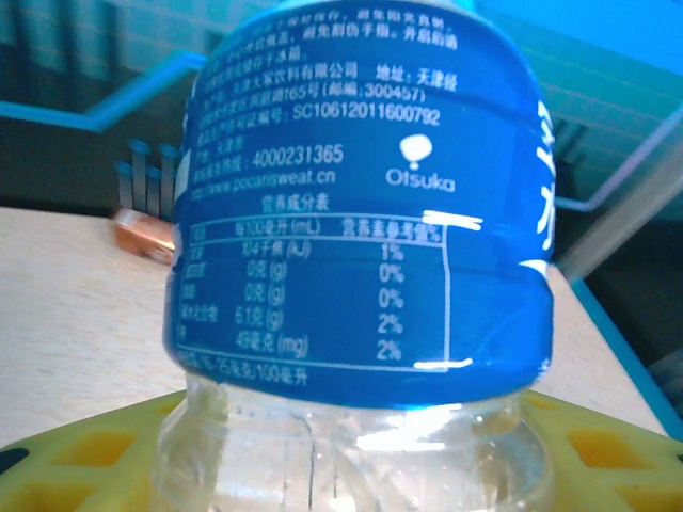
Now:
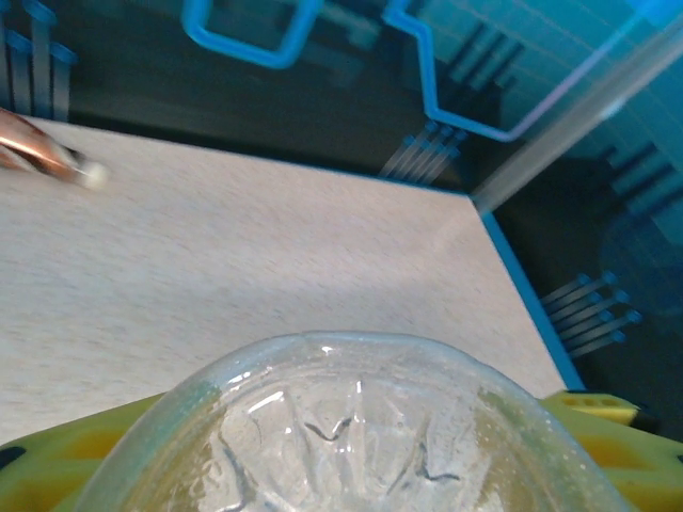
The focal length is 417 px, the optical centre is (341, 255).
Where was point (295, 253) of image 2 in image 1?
hidden
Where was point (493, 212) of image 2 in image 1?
[584, 279]
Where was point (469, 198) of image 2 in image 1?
[555, 267]
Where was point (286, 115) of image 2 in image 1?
hidden
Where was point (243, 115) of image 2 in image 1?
hidden
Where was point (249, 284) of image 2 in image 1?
hidden
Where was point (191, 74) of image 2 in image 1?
hidden
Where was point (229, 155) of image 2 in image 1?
hidden
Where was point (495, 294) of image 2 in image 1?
[592, 362]
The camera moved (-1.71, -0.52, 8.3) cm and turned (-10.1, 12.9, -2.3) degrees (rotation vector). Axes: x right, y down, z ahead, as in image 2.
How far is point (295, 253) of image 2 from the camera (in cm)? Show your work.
Match in image 1: hidden, so can't triangulate
Estimated depth ≈ 56.3 cm
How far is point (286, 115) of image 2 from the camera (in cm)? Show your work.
Match in image 1: hidden, so can't triangulate
Estimated depth ≈ 59.7 cm
